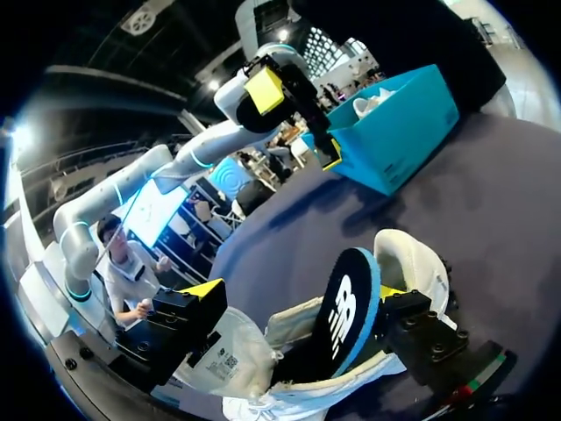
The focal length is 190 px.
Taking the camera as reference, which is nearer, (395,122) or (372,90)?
(395,122)

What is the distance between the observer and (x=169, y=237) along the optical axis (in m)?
2.53

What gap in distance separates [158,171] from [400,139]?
64.9 cm

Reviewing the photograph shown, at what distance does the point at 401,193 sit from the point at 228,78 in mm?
7568

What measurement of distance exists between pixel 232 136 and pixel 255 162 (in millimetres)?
4259

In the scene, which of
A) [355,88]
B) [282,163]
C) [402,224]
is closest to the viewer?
[402,224]

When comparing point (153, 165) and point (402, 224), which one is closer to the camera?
point (402, 224)

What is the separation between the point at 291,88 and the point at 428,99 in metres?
0.27

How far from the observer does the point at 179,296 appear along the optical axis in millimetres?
72

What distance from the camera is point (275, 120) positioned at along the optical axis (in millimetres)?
246

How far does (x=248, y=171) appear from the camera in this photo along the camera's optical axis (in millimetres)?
3302

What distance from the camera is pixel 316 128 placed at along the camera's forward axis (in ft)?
0.71

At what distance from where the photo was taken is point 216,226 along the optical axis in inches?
161.80

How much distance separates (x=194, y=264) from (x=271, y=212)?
2.60 meters

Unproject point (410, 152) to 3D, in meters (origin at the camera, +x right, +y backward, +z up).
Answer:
(0.206, -0.261, 0.111)

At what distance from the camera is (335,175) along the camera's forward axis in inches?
20.52

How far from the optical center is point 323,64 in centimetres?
546.6

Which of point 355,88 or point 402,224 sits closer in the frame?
point 402,224

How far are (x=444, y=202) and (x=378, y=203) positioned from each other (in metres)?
0.13

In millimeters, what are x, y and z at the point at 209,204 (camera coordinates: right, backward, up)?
(-2068, -4231, 268)

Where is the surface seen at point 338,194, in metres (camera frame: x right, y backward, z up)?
(0.109, -0.428, 0.051)

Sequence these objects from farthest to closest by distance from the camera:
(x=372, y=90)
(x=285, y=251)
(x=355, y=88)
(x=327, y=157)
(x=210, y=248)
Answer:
(x=355, y=88) > (x=210, y=248) > (x=372, y=90) > (x=285, y=251) > (x=327, y=157)

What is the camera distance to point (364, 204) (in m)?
0.33
